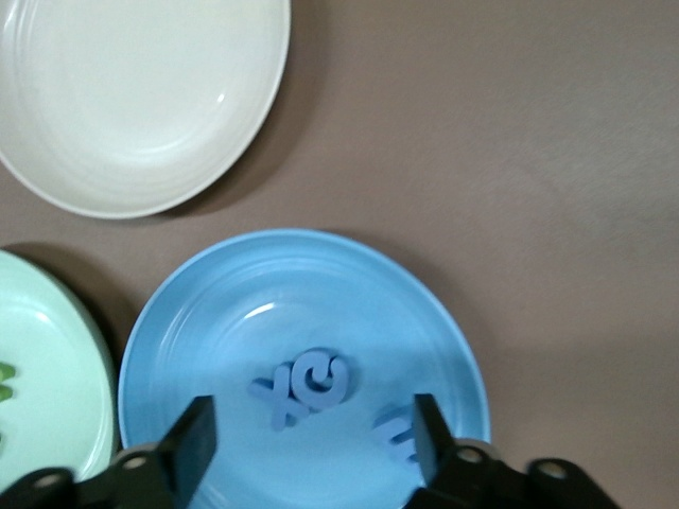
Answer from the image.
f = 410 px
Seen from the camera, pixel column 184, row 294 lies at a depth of 8.9 inches.
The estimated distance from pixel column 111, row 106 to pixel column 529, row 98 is 9.5 inches.
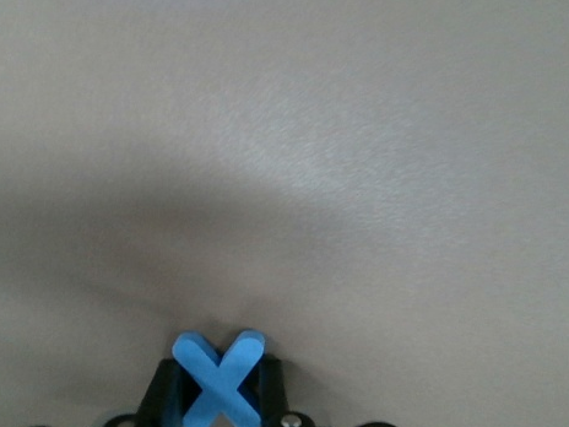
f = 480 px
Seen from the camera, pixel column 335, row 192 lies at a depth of 6.0 inches.
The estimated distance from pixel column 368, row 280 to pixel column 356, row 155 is 1.6 inches.
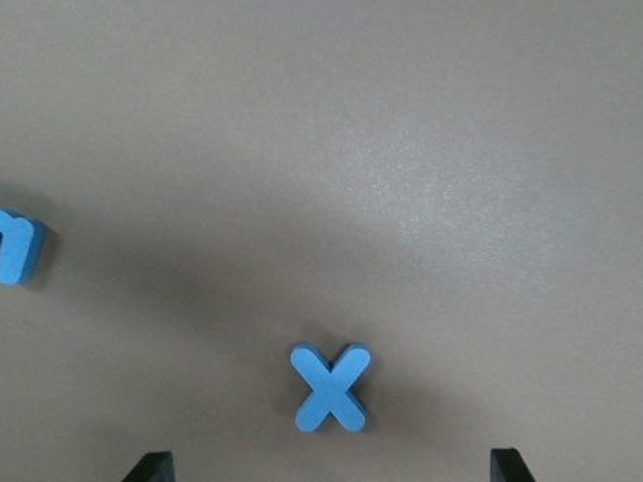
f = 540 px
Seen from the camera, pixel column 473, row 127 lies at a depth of 7.7 inches.
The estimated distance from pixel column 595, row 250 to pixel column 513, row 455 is 3.9 inches.
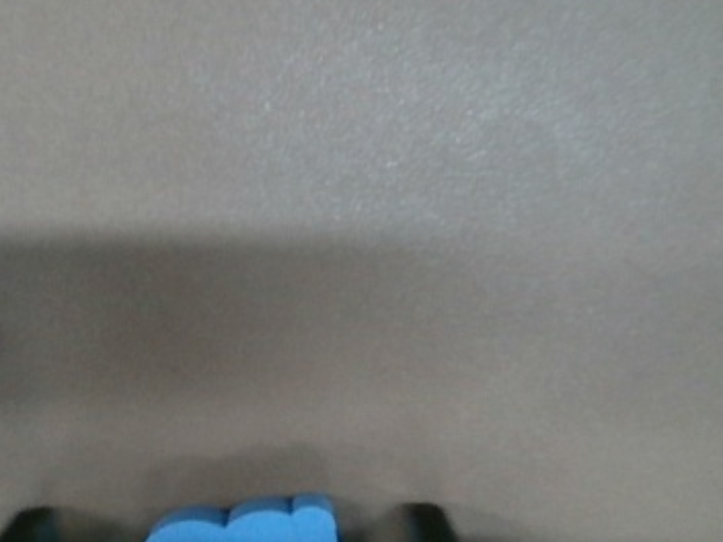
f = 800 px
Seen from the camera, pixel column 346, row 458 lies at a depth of 5.8 inches.
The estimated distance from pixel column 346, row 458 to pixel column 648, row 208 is 2.8 inches.
